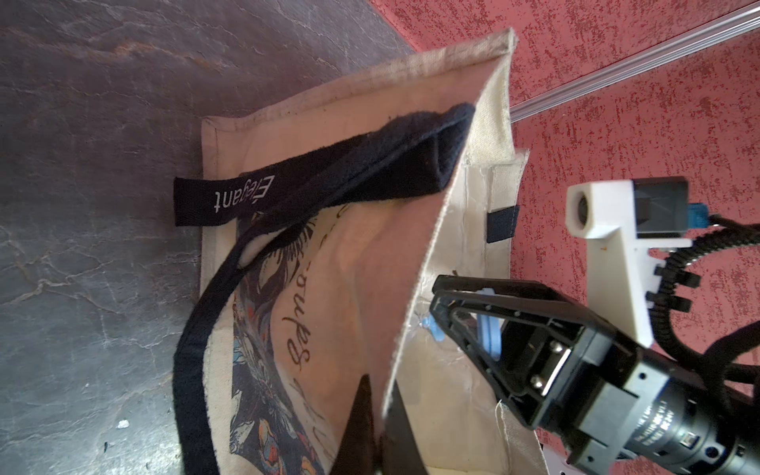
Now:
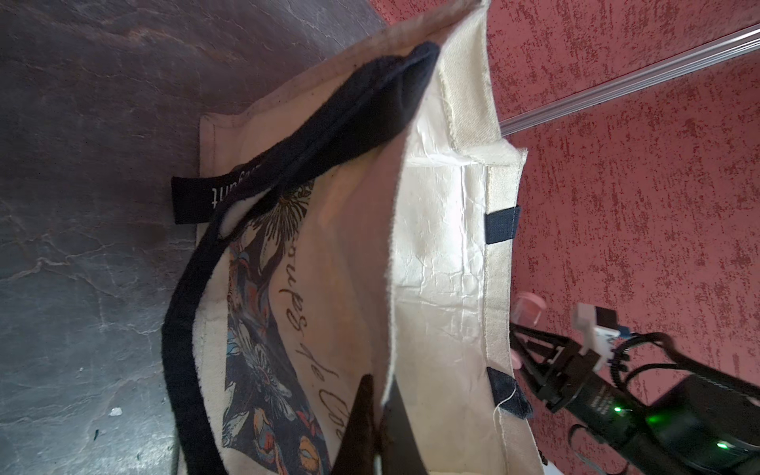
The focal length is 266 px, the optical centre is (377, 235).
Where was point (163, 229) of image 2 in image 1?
[161, 243]
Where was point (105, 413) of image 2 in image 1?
[113, 425]
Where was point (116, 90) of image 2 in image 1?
[107, 107]
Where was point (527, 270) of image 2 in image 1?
[534, 261]
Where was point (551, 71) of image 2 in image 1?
[556, 54]
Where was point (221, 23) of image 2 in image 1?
[209, 30]
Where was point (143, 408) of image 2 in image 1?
[150, 419]
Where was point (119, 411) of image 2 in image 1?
[126, 423]
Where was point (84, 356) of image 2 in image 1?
[89, 372]
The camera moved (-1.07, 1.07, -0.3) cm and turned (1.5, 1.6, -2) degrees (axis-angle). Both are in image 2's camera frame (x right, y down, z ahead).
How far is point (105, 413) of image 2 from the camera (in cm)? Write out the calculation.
In image 1: (113, 425)
Lens distortion: small, but non-square pixels can throw off triangulation
Estimated depth: about 18.9 cm
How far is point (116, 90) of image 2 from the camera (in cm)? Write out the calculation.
In image 1: (107, 107)
Lens distortion: small, but non-square pixels can throw off triangulation
Estimated depth: about 21.1 cm
